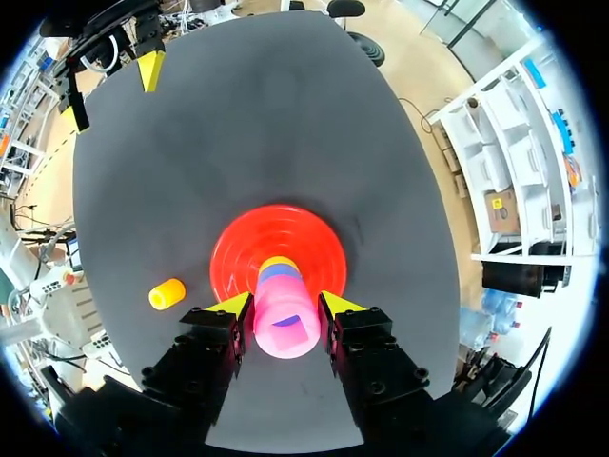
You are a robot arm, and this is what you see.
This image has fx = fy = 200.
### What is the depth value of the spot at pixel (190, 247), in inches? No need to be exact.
10 inches

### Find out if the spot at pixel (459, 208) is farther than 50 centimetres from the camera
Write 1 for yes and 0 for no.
1

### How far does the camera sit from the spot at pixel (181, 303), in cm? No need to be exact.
24 centimetres

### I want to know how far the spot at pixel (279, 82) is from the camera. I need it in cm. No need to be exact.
26 centimetres

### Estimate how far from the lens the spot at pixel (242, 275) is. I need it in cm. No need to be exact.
22 centimetres

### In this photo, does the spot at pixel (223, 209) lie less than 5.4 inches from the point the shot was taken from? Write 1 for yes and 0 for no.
0

